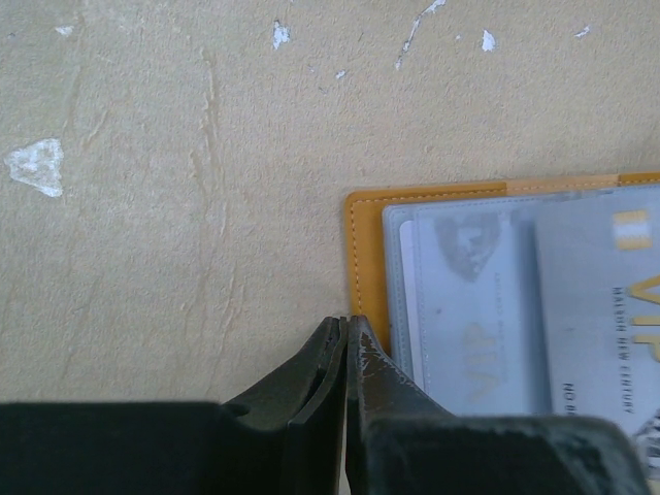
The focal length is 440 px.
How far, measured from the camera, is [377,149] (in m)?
0.150

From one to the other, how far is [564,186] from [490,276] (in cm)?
4.8

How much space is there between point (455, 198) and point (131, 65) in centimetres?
11.2

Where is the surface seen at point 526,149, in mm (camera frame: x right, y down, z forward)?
(70, -35, 153)

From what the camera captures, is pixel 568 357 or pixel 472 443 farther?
pixel 568 357

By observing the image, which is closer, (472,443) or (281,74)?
(472,443)

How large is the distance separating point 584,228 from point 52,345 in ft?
0.552

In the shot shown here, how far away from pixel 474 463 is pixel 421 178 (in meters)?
0.130

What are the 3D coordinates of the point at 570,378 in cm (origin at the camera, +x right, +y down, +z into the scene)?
(7.5, 4.1, 13.1)

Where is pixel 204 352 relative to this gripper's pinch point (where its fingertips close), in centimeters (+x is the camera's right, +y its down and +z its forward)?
(-4.7, 0.8, 0.2)

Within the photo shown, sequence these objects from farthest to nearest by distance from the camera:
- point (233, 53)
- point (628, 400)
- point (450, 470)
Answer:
point (233, 53), point (628, 400), point (450, 470)

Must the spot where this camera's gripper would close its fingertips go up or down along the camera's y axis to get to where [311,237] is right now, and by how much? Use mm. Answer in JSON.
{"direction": "up", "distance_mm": 30}

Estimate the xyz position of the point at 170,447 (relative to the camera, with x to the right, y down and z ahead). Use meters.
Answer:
(-0.011, 0.014, 0.032)

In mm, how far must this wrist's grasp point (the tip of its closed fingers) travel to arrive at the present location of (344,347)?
37

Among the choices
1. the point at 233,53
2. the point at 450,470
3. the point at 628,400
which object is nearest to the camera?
the point at 450,470

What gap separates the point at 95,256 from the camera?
0.146 meters

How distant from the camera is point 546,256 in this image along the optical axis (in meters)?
0.133

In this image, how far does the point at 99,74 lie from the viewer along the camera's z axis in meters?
0.143

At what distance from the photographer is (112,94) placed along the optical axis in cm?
14.3

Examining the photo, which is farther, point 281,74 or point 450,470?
point 281,74

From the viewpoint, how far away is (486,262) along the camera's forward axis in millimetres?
140

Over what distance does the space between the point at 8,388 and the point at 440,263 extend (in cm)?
14.2

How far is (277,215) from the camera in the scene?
149 millimetres

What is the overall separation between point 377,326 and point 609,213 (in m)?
0.080

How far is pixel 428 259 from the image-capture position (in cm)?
14.0

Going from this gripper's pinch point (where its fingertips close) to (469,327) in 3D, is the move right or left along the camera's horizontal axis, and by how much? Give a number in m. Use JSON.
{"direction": "right", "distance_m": 0.040}

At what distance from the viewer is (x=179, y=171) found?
0.479 ft
